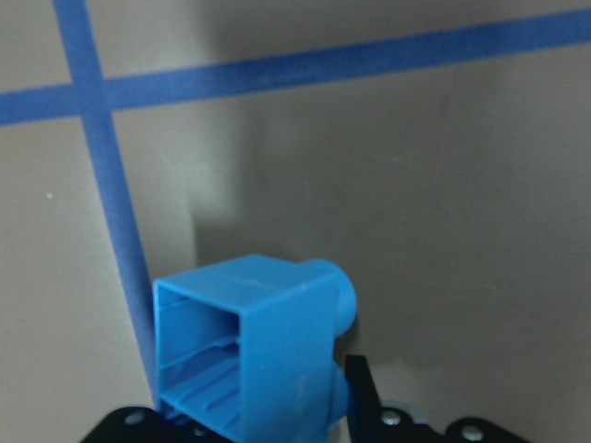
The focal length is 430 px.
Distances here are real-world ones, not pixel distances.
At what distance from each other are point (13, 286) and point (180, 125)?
0.083 m

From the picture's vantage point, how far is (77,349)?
0.158 metres

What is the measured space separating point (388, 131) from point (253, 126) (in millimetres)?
44

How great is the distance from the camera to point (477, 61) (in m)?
0.136

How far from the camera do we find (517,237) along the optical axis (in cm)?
15.0

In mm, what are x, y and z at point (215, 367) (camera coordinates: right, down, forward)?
(-24, 45, 132)

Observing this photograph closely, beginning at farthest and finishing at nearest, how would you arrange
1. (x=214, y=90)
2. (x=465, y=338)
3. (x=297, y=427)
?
(x=465, y=338) → (x=214, y=90) → (x=297, y=427)

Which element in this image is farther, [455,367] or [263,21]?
[455,367]

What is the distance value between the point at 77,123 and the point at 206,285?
0.071 meters

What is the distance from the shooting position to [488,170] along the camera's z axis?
0.472 ft

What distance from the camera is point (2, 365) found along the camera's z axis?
15.9cm

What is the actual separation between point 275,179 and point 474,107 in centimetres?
6.8

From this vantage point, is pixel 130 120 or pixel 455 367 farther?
pixel 455 367

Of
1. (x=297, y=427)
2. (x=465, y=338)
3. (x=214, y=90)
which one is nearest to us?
(x=297, y=427)

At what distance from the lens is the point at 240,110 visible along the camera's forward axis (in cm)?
13.9

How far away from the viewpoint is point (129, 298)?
154 millimetres

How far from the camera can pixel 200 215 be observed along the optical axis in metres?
0.147

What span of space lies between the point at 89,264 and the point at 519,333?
0.512 ft

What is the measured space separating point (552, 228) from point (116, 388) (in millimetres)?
167

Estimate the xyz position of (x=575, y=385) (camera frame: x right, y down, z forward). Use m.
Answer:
(0.107, 0.063, 0.164)

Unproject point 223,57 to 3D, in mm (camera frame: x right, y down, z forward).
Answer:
(-23, -51, 135)

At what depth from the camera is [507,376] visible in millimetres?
162

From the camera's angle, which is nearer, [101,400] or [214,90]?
[214,90]
